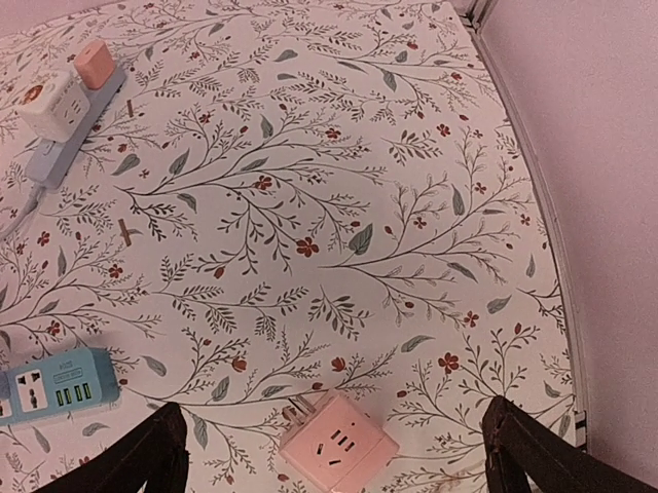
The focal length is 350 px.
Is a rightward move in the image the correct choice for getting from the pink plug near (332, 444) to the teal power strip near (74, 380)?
no

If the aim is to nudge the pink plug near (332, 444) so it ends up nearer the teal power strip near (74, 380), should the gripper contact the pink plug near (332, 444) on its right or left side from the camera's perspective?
right

